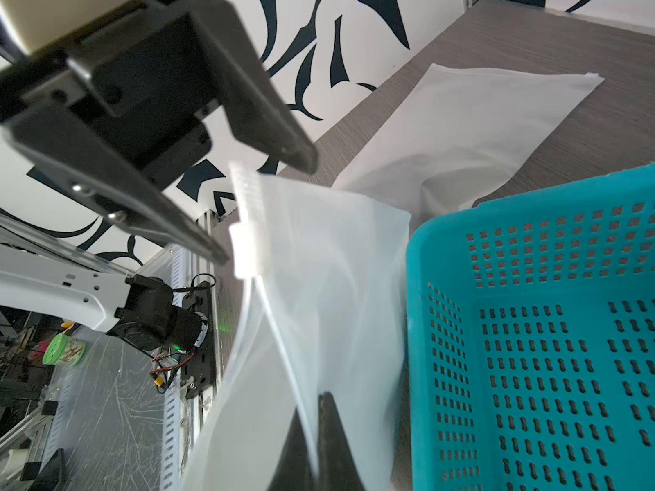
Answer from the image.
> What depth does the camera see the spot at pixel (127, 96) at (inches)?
Estimated at 4.9 in.
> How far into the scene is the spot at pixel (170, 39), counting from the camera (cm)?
Around 12.7 cm.
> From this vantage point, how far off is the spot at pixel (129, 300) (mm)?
The depth is 385 mm.
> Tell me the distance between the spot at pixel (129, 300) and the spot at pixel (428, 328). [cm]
39.5 cm or so.
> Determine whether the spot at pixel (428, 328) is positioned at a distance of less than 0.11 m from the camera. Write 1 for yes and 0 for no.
0
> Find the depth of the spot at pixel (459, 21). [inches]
Roughly 21.0 in from the viewpoint.
